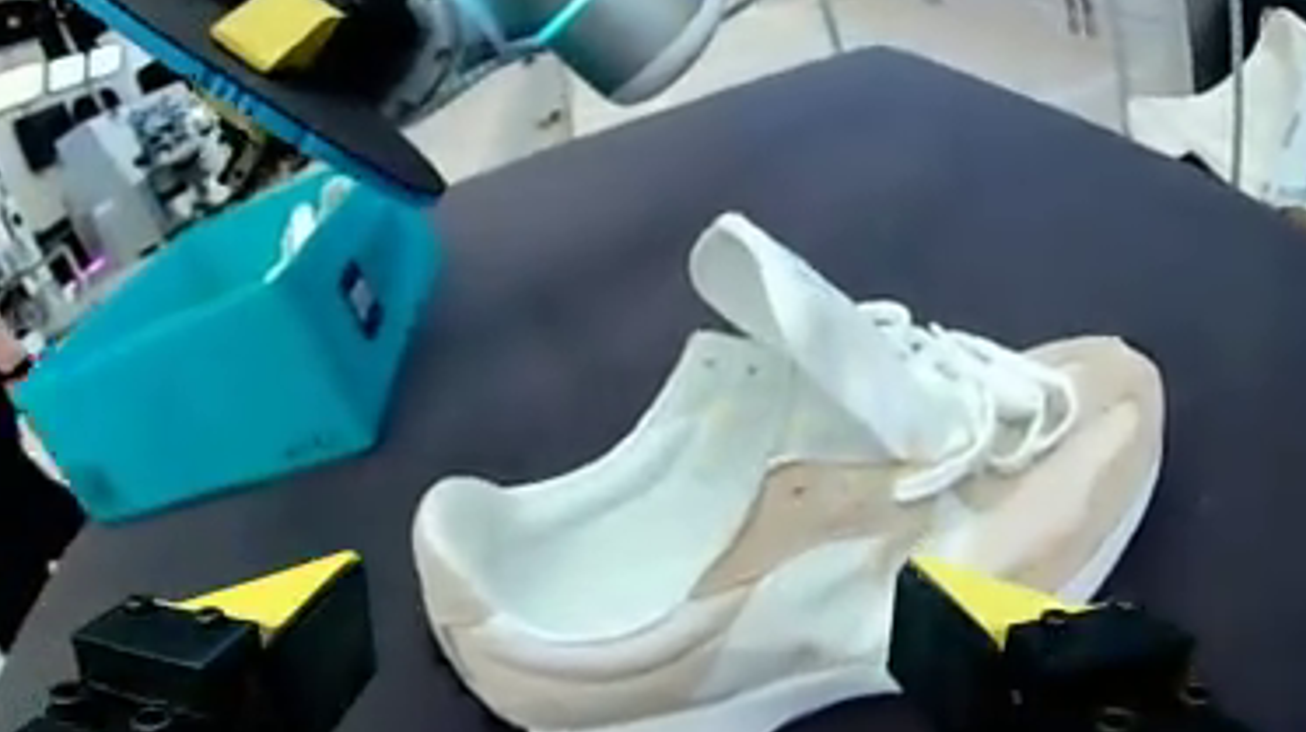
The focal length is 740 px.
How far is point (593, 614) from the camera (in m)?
0.207
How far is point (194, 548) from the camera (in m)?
0.433
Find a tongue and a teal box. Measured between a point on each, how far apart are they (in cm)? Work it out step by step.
Tongue: at (779, 306), depth ≈ 17.2 cm
Teal box: at (218, 373), depth ≈ 44.4 cm
Offset in the image plane ≈ 32.1 cm
Depth offset = 44.4 - 17.2 = 27.2 cm
Total distance = √(offset in the image plane² + depth offset²) = √(32.1² + 27.2²) = 42.1 cm
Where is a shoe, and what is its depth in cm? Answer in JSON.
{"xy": [631, 583], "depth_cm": 22.6}
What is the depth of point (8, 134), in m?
5.391
